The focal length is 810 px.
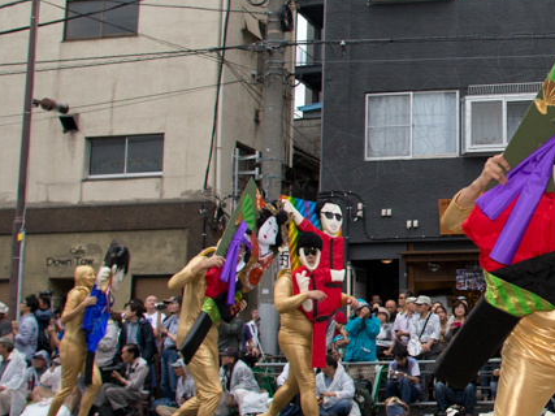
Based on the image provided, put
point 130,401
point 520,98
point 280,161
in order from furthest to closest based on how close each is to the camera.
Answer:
point 520,98, point 280,161, point 130,401

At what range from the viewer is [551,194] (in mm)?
3727

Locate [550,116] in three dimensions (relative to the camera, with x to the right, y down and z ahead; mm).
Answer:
(1320, -448, 3839)

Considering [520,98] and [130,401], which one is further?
[520,98]

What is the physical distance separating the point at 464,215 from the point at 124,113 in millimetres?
18323

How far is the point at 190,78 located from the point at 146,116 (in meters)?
1.46

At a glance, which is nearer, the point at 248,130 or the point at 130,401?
the point at 130,401

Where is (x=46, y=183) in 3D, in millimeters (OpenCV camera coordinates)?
(-5791, -567, 21647)

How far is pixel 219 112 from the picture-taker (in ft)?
68.2

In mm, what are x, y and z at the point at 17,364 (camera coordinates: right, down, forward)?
(-4081, 2504, 13352)

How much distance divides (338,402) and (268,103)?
638 cm

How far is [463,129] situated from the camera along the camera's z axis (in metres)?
18.9

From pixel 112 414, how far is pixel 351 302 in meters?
5.43

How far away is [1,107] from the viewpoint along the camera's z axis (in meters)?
22.6

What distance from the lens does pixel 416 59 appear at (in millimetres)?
19772

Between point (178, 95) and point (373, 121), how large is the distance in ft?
16.2

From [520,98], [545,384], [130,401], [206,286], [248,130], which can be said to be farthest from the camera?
[248,130]

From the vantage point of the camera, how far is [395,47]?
20.0 meters

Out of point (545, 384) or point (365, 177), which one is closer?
point (545, 384)

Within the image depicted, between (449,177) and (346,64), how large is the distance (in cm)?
387

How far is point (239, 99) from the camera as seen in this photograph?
22.0 meters

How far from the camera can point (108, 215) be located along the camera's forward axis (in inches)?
817

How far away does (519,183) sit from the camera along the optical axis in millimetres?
3784
